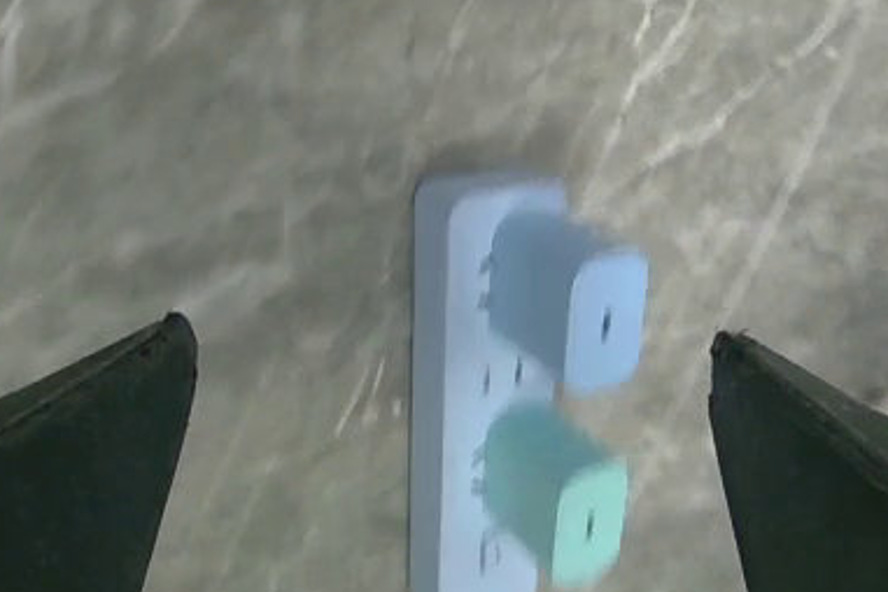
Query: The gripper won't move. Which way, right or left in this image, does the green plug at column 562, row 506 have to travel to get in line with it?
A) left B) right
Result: A
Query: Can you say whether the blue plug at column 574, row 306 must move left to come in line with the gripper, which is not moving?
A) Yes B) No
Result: A
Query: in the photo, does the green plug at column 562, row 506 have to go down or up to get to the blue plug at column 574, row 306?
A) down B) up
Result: B
